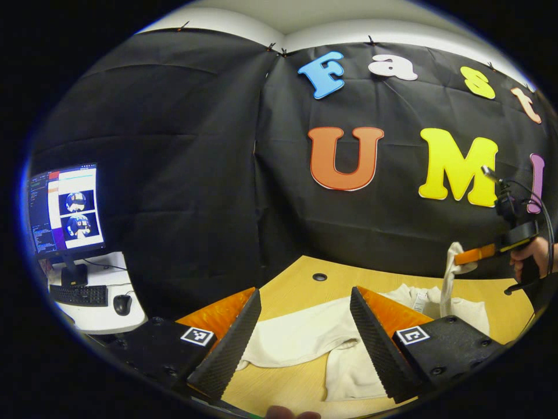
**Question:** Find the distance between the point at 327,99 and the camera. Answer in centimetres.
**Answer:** Looks like 63.4 cm.

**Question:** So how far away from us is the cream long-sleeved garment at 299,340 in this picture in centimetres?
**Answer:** Depth: 29.8 cm.

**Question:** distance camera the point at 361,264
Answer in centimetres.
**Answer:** Depth: 65.7 cm.

